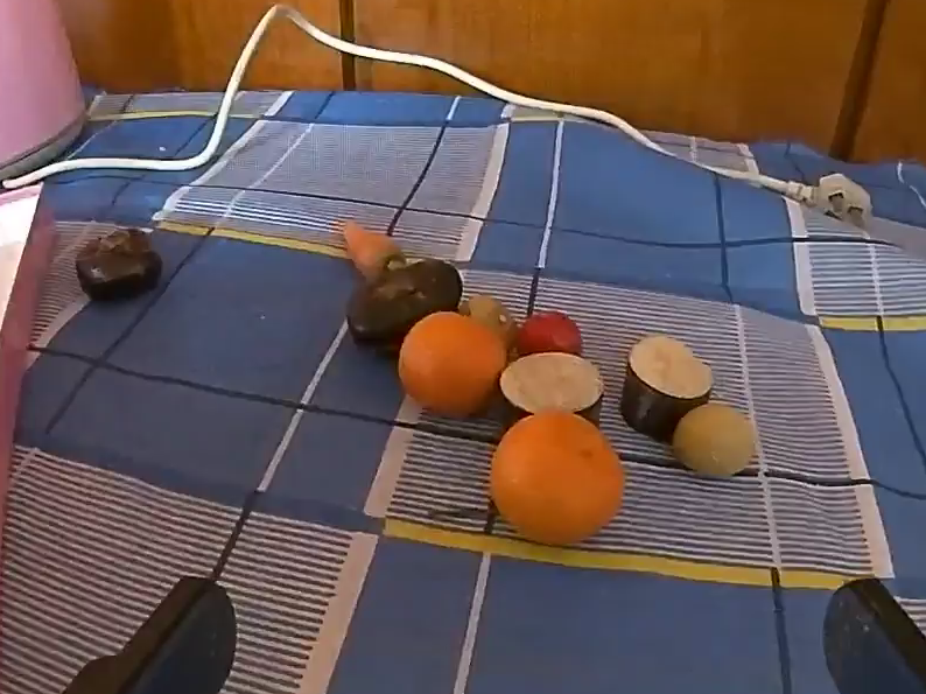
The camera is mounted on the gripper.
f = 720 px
**Question:** If detections are sorted by top-left-origin y in descending order, which comes first, the red fruit at (x=546, y=330) or the large orange at (x=553, y=468)?
**Answer:** the large orange

**Question:** If this photo were flipped upside down, would the red fruit at (x=546, y=330) appear below the large orange at (x=553, y=468)?
**Answer:** yes

